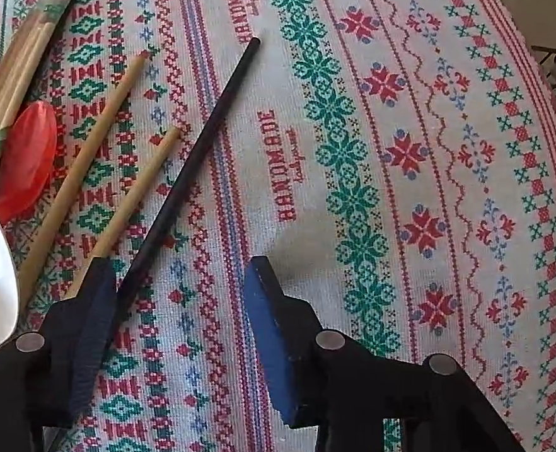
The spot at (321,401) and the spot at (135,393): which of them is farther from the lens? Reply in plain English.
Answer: The spot at (135,393) is the more distant one.
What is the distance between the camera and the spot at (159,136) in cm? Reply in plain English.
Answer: Maybe 13.4 centimeters.
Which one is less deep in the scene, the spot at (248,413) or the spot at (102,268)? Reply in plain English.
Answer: The spot at (102,268) is the nearer one.
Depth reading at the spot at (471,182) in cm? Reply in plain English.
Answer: 13.7 centimeters from the camera.
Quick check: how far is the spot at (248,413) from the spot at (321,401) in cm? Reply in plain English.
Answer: It comes to 6.3 centimeters.
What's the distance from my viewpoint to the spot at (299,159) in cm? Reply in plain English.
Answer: Roughly 13.6 centimeters.
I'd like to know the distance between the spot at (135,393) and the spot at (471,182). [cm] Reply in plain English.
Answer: Somewhere around 14.6 centimeters.
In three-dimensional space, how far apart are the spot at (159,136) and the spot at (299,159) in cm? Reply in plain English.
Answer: About 5.2 centimeters.
